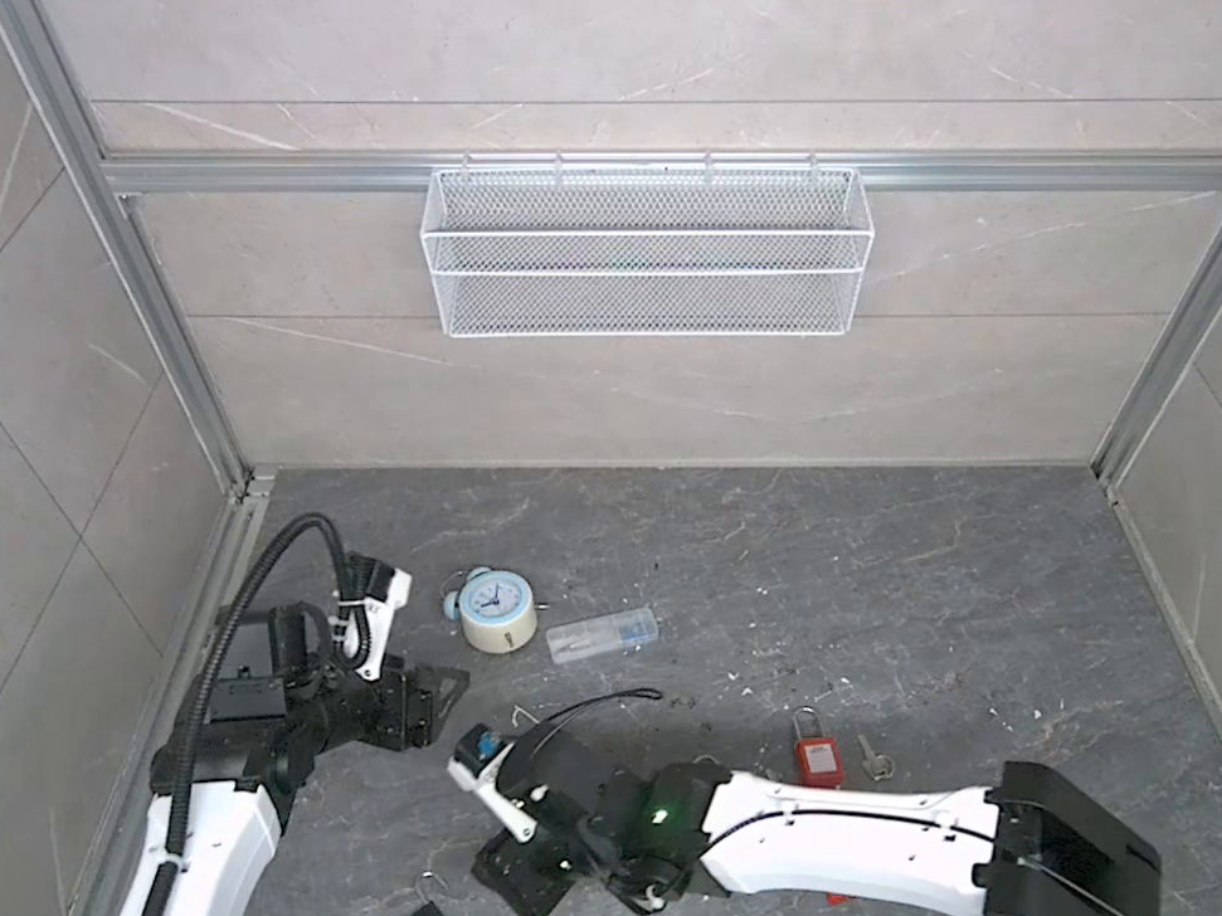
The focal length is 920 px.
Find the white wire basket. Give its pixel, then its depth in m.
(504, 272), 1.012 m
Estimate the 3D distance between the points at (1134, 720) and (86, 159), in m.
1.23
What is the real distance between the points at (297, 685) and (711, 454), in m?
0.74
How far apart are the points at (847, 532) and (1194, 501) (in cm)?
41.0
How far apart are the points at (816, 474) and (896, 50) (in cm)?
52.5
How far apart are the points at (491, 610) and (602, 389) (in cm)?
33.2
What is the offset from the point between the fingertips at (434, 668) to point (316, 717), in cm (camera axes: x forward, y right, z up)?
-15.6, -5.2, -1.5
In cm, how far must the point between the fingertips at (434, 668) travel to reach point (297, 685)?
17.5
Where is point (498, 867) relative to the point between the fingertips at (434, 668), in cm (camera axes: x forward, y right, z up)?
-11.4, 7.4, -13.8
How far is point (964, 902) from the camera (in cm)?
47.8
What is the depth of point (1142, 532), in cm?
123.1
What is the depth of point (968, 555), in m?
1.15
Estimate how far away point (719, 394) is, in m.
1.18
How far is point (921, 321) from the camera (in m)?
1.09
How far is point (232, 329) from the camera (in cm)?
110.0
